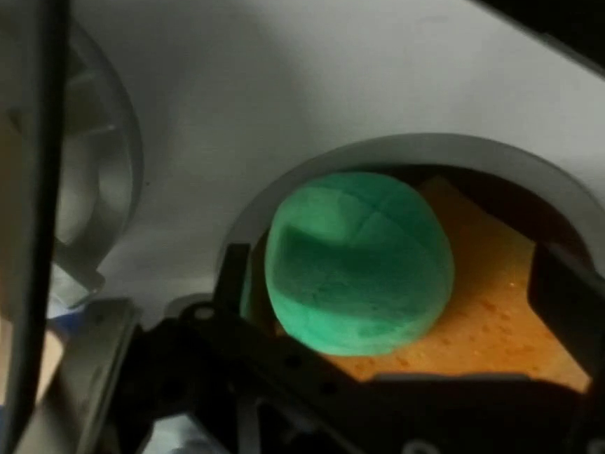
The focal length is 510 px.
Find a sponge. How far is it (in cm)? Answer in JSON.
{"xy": [359, 266], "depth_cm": 15.7}
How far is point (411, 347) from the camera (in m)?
0.186
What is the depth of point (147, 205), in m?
0.206
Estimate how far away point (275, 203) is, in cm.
19.8
